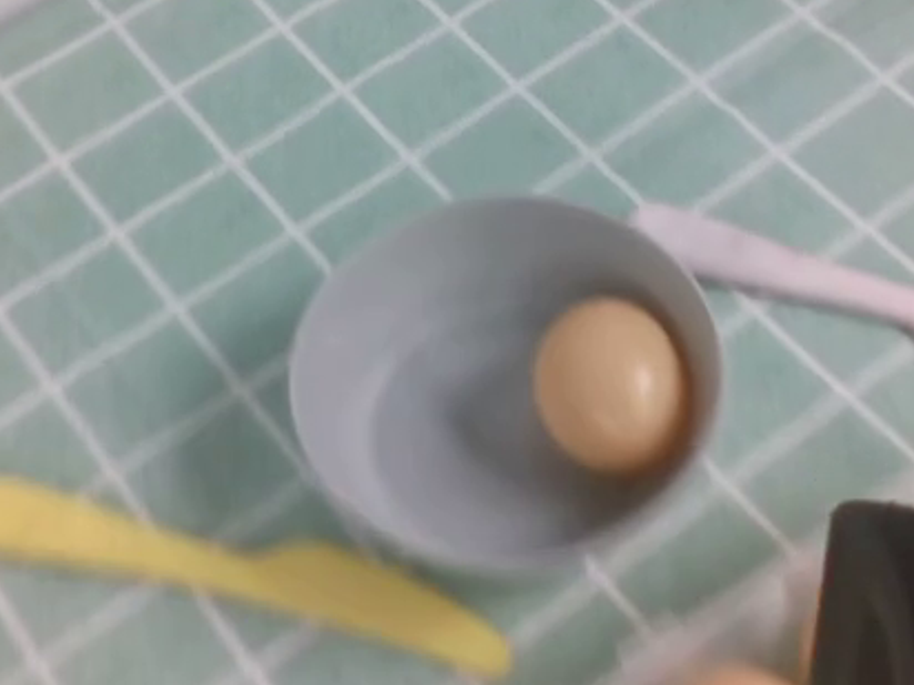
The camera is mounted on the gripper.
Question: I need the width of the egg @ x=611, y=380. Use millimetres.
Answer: Close to 45 millimetres.

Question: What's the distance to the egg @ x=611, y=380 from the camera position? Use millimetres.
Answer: It's 392 millimetres away.

